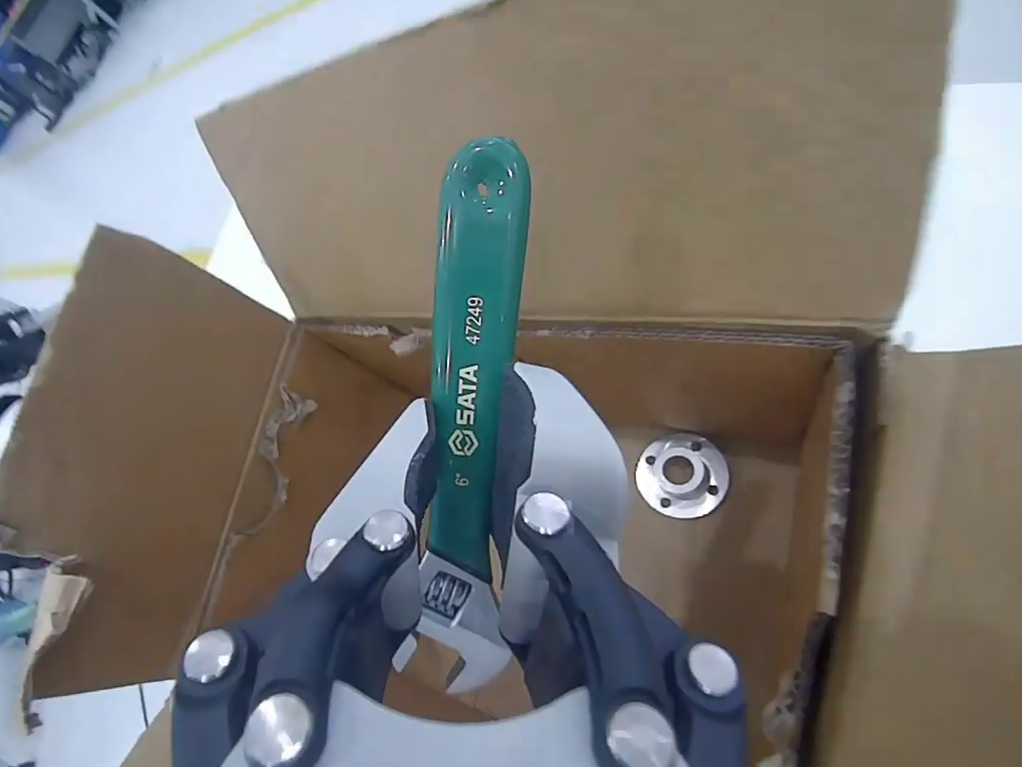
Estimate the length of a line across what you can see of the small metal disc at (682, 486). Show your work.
Real size ≈ 5.6 cm
Endpoints: (682, 433), (682, 519)
Size in the image = 519 - 433 = 86 px
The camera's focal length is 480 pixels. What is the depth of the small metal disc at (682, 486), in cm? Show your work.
Depth = focal length × real size / size in the image = 480 × 5.6 / 86 = 31.3 cm
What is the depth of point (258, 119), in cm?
21.9
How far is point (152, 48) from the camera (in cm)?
317.7
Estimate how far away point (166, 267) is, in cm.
24.5
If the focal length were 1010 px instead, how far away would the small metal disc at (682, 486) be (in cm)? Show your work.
Depth = focal length × real size / size in the image = 1010 × 5.6 / 86 = 65.8 cm
